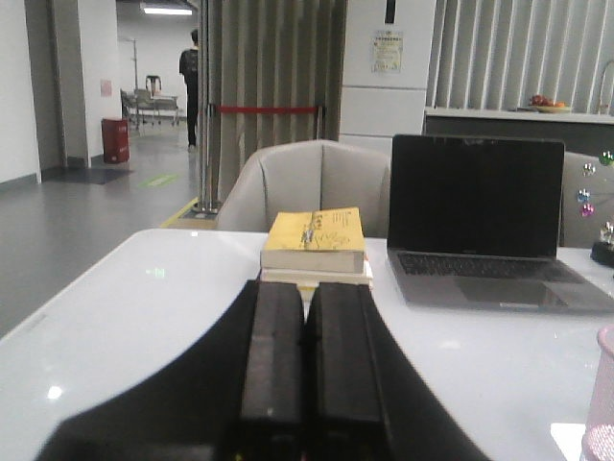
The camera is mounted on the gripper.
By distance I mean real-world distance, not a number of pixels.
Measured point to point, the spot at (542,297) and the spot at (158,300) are 0.53 m apart.
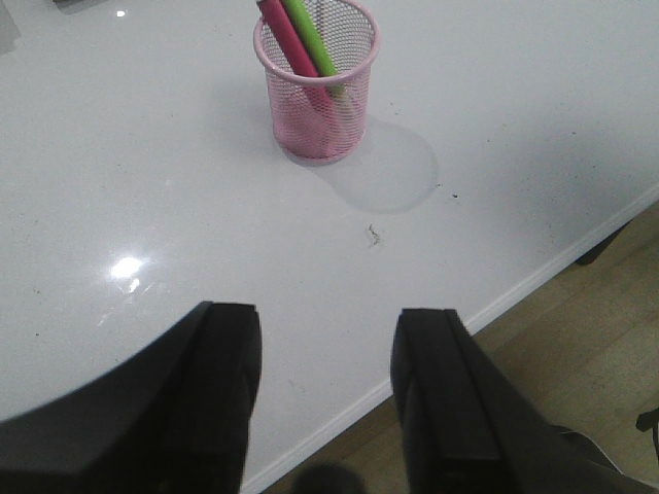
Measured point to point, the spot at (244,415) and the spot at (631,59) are 0.52 m apart.
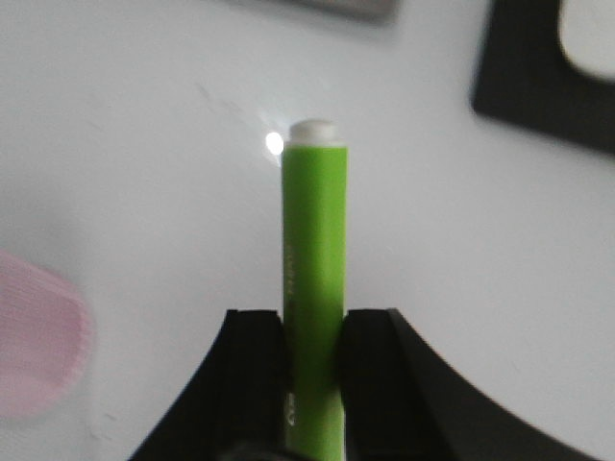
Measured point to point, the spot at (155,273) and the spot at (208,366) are 0.21 m apart.
